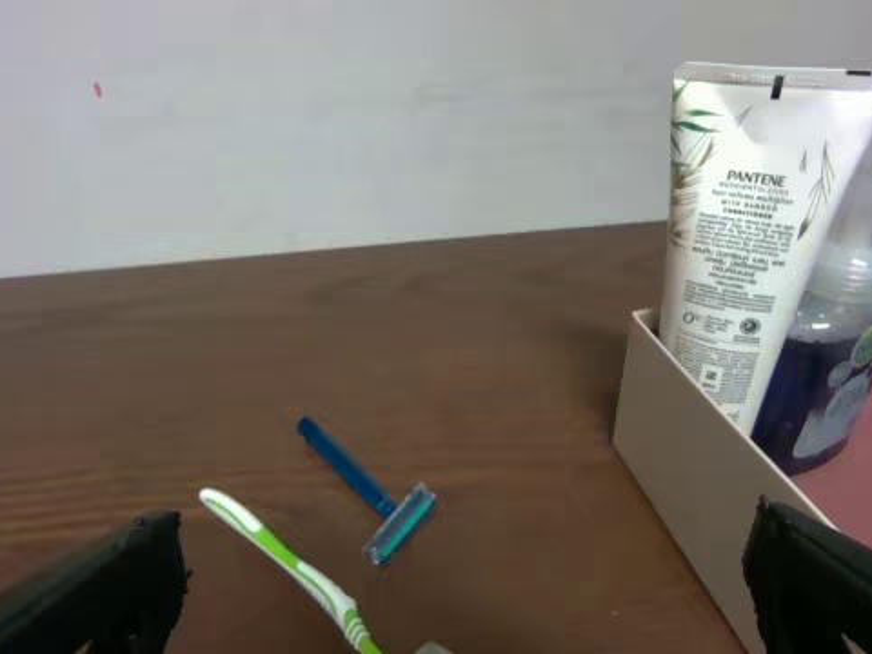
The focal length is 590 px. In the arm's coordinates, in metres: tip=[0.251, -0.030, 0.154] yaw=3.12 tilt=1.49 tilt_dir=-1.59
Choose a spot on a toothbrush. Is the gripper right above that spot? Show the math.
Toothbrush: at (217, 500)
Where the gripper would land: below the picture
Gap right in the picture ~ -0.124 m
Gap up in the picture ~ 0.154 m
Picture right, in the arm's axes = (cos(yaw), sin(yaw)) = (cos(3.12), sin(3.12)) = (-1.000, 0.022)
Picture up, in the arm's axes = (-sin(yaw), cos(yaw)) = (-0.022, -1.000)
Move = gap right * picture right + gap up * picture up = -0.124 * (-1.000, 0.022) + 0.154 * (-0.022, -1.000) = (0.121, -0.157) m
Target = tip + move = (0.251, -0.030) + (0.121, -0.157) = (0.372, -0.187) m
Distance to move = sqrt(0.121**2 + (-0.157)**2) = 0.198 m
Lined up (within 0.02 m)? 0.198 >= 0.02, so no
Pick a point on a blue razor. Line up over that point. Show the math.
Blue razor: at (406, 516)
Where the gripper would land: below the picture
Gap right in the picture ~ -0.024 m
Gap up in the picture ~ 0.146 m
Picture right, in the arm's axes = (cos(yaw), sin(yaw)) = (cos(3.12), sin(3.12)) = (-1.000, 0.022)
Picture up, in the arm's axes = (-sin(yaw), cos(yaw)) = (-0.022, -1.000)
Move = gap right * picture right + gap up * picture up = -0.024 * (-1.000, 0.022) + 0.146 * (-0.022, -1.000) = (0.021, -0.147) m
Target = tip + move = (0.251, -0.030) + (0.021, -0.147) = (0.272, -0.177) m
Distance to move = sqrt(0.021**2 + (-0.147)**2) = 0.148 m
Lined up before the move (within 0.02 m)? 0.148 >= 0.02, so no
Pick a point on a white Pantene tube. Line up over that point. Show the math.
White Pantene tube: at (772, 126)
Where the gripper would land: below the picture
Gap right in the picture ~ 0.123 m
Gap up in the picture ~ 0.170 m
Picture right, in the arm's axes = (cos(yaw), sin(yaw)) = (cos(3.12), sin(3.12)) = (-1.000, 0.022)
Picture up, in the arm's axes = (-sin(yaw), cos(yaw)) = (-0.022, -1.000)
Move = gap right * picture right + gap up * picture up = 0.123 * (-1.000, 0.022) + 0.170 * (-0.022, -1.000) = (-0.127, -0.167) m
Target = tip + move = (0.251, -0.030) + (-0.127, -0.167) = (0.124, -0.197) m
Distance to move = sqrt((-0.127)**2 + (-0.167)**2) = 0.210 m
Lined up before the move (within 0.02 m)? 0.210 >= 0.02, so no
